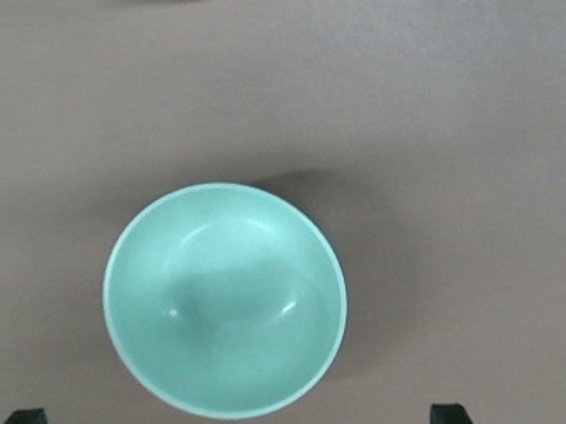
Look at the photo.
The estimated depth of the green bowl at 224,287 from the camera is 40 cm.
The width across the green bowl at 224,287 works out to 14 cm.
